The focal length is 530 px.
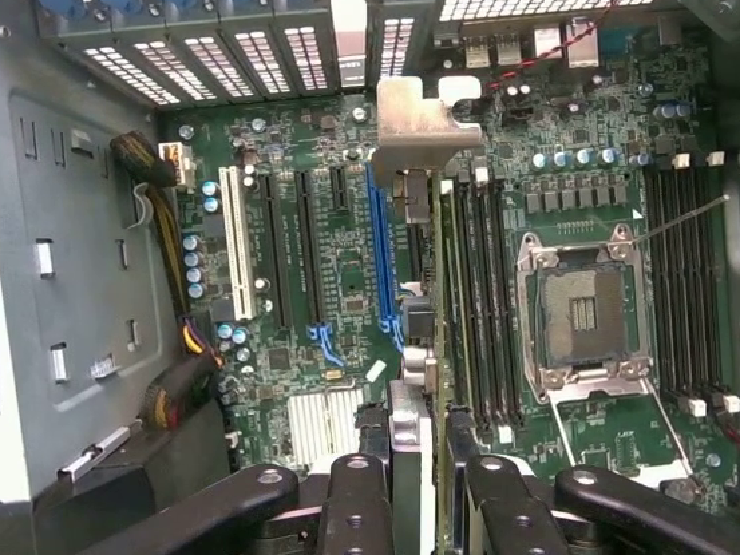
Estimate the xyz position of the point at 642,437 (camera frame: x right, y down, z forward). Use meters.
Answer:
(0.167, 0.098, 0.317)

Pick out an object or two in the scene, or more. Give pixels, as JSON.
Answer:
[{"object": "gpu", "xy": [426, 126]}]

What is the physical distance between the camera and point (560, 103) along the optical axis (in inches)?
11.94

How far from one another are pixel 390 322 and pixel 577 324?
0.11 metres

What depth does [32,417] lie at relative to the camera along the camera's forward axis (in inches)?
6.90

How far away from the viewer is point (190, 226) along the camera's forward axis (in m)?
0.31

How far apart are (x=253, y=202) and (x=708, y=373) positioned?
0.29 metres

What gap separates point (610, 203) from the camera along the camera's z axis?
0.30 meters

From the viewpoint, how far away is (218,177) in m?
0.30

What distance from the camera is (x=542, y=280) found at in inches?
12.12

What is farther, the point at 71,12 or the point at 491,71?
the point at 491,71

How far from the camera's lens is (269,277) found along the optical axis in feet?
1.01

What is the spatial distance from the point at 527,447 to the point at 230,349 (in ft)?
0.61

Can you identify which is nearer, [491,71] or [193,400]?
[193,400]

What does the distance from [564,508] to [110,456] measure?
0.595 feet

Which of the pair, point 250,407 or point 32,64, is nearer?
point 32,64

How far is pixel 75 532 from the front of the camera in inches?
7.02

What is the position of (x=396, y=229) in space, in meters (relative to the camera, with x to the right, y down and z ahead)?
(0.016, -0.028, 0.306)
